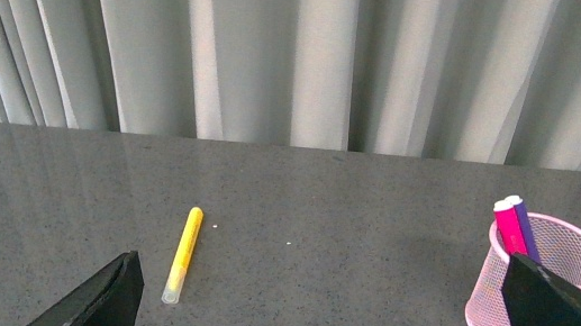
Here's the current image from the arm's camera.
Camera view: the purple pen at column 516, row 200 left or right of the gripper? right
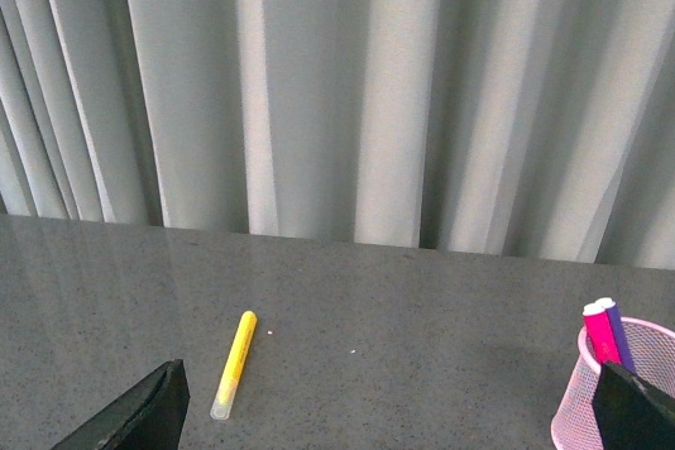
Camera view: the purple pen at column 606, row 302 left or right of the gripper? right
